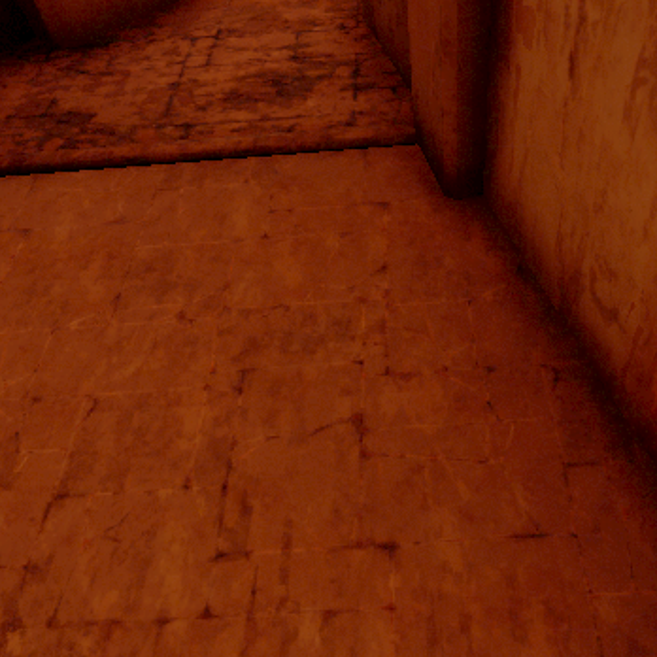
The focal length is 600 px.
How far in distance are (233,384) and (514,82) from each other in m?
2.57

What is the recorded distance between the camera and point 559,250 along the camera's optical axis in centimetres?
372

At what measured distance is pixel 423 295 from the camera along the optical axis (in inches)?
168

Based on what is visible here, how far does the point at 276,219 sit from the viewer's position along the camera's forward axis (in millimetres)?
5106

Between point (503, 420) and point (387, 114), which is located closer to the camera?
point (503, 420)

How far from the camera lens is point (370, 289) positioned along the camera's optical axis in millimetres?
4379

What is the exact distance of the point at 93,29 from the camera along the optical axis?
25.9 feet

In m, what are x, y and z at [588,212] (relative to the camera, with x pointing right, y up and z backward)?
(1.43, 0.62, -3.26)

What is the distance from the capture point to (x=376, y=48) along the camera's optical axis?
6.89 metres

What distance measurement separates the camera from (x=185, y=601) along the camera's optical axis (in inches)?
119

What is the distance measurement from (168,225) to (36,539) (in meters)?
2.70

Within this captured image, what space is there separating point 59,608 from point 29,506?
70 cm

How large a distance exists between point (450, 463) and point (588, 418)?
868 millimetres

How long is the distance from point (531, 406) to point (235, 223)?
2.85 m

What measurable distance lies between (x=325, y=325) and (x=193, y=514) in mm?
1528

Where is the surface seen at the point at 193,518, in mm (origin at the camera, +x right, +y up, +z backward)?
(-733, -1067, -3356)

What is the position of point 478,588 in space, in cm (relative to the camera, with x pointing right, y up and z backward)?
(75, -129, -278)

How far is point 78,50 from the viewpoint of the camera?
7.79 metres

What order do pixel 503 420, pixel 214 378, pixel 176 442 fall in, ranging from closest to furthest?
pixel 503 420, pixel 176 442, pixel 214 378

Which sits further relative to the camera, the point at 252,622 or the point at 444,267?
the point at 444,267

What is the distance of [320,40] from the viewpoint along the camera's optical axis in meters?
7.18

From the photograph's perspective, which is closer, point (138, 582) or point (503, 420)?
point (138, 582)

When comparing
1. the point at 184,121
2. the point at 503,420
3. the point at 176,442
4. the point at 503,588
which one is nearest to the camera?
the point at 503,588
